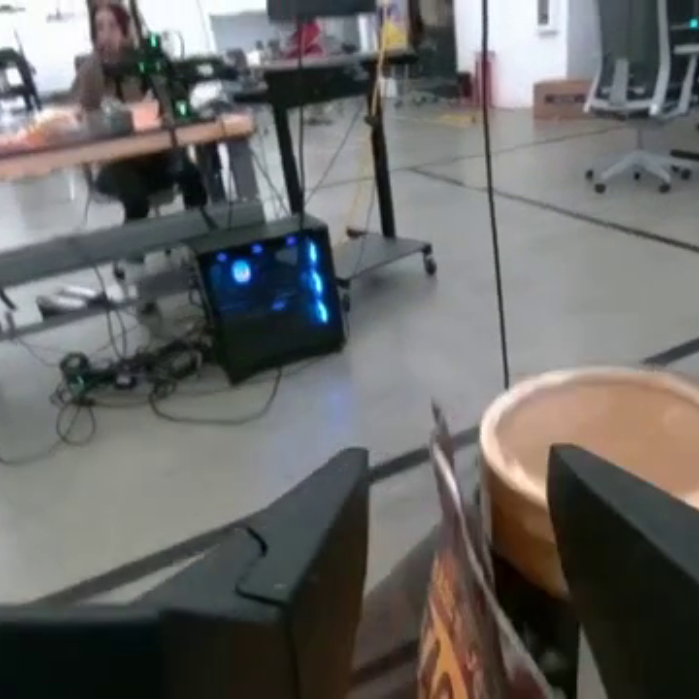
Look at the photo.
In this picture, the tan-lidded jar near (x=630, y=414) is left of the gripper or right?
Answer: right
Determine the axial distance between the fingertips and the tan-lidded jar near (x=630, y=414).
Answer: ~4.0 cm
